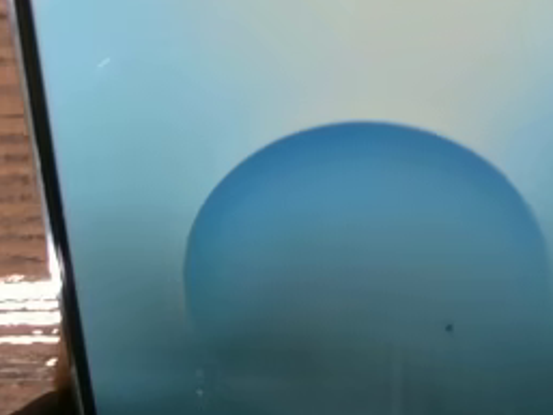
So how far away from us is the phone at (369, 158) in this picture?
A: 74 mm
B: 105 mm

A

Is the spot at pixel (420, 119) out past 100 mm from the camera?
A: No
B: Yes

A

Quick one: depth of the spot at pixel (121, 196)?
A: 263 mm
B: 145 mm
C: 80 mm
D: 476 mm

C

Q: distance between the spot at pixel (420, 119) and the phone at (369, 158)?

7 mm

